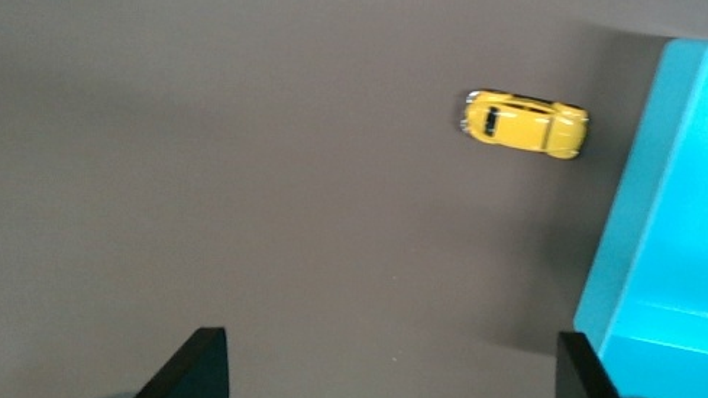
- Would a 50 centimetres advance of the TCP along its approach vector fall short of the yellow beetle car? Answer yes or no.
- No
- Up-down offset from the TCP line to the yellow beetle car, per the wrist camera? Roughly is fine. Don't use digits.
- Up four centimetres
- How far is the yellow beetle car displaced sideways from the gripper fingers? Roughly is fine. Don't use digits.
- Right seven centimetres
